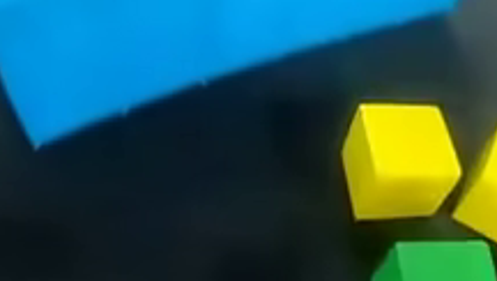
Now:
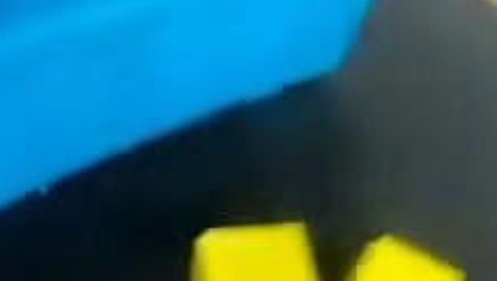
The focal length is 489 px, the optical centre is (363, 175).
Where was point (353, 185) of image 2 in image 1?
[472, 99]
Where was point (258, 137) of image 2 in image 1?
[389, 56]
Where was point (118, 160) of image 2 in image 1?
[266, 66]
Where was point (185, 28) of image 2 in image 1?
out of view
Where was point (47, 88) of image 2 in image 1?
out of view
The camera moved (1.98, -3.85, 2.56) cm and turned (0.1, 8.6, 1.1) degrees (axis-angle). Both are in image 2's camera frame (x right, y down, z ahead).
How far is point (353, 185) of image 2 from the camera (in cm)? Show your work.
In image 1: (472, 99)
Lens distortion: small
Without the rotation = (472, 99) rotated by (-0.1, -8.6, -1.1) degrees = (395, 100)
Shift in y = 100 - 185 = -85 px
Pixels from centre = 100 - 175 = -75 px
Depth = (focal length × move down - pixels from centre × move ahead) / shift = (489 × (-3.85) - (-75) × 2.56) / (-85) = (-1882.65 - (-192)) / (-85) = -1690.65 / (-85) = 19.9 cm
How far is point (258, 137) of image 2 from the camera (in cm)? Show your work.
In image 1: (389, 56)
Lens distortion: small
Without the rotation = (389, 56) rotated by (-0.1, -8.6, -1.1) degrees = (313, 57)
Shift in y = 57 - 137 = -80 px
Pixels from centre = 57 - 175 = -118 px
Depth = (focal length × move down - pixels from centre × move ahead) / shift = (489 × (-3.85) - (-118) × 2.56) / (-80) = (-1882.65 - (-302.08)) / (-80) = -1580.57 / (-80) = 19.8 cm
